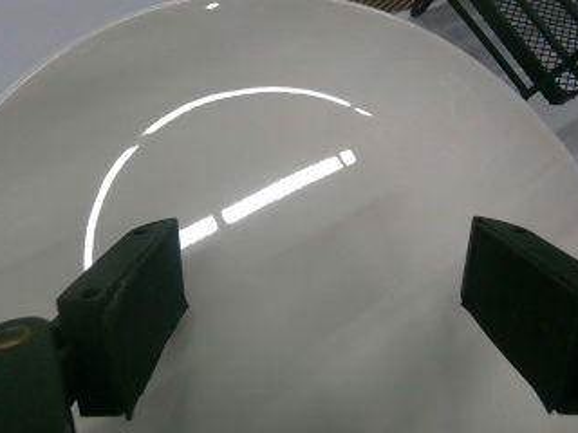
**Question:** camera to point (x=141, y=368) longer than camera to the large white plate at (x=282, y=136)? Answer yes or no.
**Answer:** no

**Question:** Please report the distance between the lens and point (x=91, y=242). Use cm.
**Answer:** approx. 11.9 centimeters

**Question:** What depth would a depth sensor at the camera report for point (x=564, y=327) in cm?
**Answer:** approx. 6.9 centimeters

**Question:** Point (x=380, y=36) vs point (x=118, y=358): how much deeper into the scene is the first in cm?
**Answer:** approx. 7.9 centimeters

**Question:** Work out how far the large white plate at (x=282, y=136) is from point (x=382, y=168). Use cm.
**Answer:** approx. 3.9 centimeters

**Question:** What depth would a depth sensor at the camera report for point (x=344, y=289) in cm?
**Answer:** approx. 13.1 centimeters

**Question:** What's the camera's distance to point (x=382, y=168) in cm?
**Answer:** approx. 14.6 centimeters

